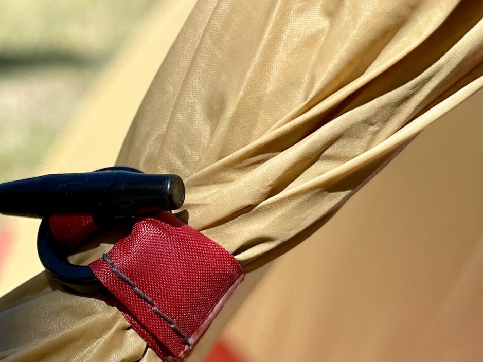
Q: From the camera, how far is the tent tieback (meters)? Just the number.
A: 0.201
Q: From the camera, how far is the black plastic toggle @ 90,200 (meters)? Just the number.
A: 0.205
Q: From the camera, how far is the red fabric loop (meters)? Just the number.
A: 0.200
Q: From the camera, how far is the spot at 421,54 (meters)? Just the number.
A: 0.200
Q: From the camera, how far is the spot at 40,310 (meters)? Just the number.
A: 0.211
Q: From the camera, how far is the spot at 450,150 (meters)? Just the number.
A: 0.289
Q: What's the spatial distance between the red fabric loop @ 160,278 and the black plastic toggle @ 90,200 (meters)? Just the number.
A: 0.018
